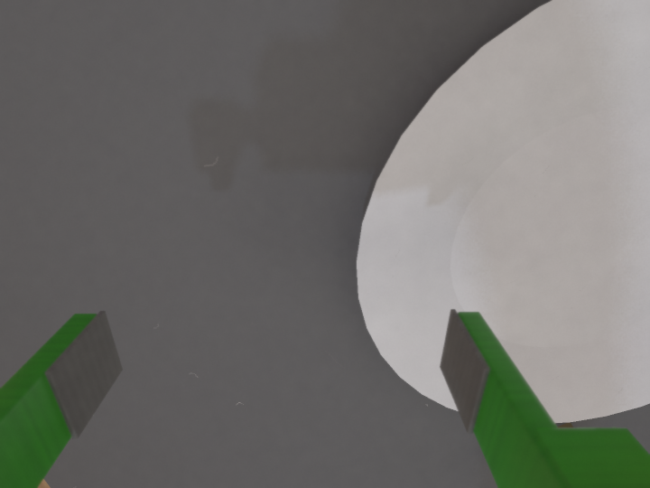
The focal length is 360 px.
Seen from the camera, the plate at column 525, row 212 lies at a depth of 18.5 cm.
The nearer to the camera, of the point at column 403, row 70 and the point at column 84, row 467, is the point at column 403, row 70.
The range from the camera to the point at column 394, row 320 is 20.2 cm.
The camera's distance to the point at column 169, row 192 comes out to 18.3 cm.
